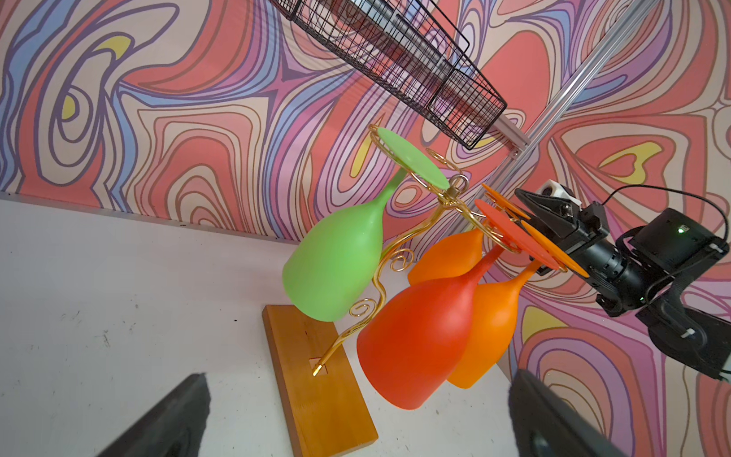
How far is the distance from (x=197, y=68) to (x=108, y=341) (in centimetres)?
36.3

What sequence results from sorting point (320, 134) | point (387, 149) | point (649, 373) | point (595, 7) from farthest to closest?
point (595, 7)
point (649, 373)
point (320, 134)
point (387, 149)

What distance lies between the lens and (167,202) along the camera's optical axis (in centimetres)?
52.5

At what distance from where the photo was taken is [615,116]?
74.4 centimetres

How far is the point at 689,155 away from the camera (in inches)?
25.23

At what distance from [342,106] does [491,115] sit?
1.247 ft

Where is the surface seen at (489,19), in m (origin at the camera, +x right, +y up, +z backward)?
(0.252, 0.400, -0.615)

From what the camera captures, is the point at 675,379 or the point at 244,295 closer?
the point at 244,295

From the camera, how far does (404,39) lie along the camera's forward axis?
1.664 feet

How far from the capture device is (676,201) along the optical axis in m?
0.644

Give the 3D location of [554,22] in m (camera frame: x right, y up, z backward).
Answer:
(0.426, 0.435, -0.686)

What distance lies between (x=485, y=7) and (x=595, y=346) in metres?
0.723

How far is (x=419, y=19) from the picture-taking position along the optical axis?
1.809 feet

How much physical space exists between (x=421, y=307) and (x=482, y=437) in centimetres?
46.3

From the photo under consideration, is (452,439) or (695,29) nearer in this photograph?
(452,439)

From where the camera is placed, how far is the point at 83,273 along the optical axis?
374 mm

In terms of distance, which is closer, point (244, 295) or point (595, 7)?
point (244, 295)

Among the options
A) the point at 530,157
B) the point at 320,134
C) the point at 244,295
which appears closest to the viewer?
the point at 244,295

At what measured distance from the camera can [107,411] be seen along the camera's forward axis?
0.293 m

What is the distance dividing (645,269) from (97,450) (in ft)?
2.104

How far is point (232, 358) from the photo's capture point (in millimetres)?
405

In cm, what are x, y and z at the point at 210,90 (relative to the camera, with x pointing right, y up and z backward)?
(-24.5, 20.4, -45.8)

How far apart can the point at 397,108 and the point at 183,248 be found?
48.7cm
